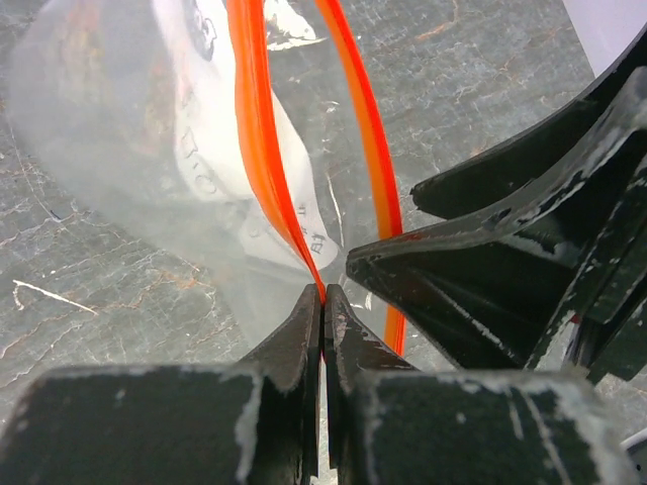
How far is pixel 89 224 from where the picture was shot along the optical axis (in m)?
0.341

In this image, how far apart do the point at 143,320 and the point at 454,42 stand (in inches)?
19.61

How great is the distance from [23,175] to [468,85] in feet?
1.630

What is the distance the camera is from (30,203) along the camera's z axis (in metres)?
0.332

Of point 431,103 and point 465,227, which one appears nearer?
point 465,227

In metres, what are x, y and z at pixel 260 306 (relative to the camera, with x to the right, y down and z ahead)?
(-0.064, 0.060, 0.366)

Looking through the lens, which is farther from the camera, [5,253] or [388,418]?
[5,253]

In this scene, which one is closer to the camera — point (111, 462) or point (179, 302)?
point (111, 462)

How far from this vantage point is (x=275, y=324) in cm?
36.7

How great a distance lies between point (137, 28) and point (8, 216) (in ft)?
0.683

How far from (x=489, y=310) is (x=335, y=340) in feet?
0.194

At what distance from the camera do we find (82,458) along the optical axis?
0.029 m

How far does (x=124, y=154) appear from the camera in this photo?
1.176 ft

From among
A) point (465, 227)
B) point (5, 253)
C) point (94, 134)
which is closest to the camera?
point (465, 227)

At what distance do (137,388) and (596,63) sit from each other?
0.759m

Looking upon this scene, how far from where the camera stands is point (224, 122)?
368 millimetres

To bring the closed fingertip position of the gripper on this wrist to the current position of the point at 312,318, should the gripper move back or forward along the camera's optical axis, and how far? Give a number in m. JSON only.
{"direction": "back", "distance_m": 0.041}

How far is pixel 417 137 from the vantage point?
464 mm

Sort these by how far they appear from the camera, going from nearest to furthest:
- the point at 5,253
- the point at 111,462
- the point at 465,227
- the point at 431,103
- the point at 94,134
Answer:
the point at 111,462 → the point at 465,227 → the point at 5,253 → the point at 94,134 → the point at 431,103

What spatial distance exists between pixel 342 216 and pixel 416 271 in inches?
11.01

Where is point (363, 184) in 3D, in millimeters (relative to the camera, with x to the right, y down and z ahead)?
(37, -62, 429)

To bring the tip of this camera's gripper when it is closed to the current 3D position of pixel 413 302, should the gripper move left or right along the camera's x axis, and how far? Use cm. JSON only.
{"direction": "right", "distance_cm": 3.3}

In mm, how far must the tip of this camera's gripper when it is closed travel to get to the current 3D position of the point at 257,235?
228

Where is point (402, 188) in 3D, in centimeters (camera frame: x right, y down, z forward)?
(8.2, -6.0, 44.2)

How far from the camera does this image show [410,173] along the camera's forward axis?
1.475 feet

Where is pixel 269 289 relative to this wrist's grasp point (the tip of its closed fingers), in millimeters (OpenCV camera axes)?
(-54, 25, 218)

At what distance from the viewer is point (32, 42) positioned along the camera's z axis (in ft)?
1.190
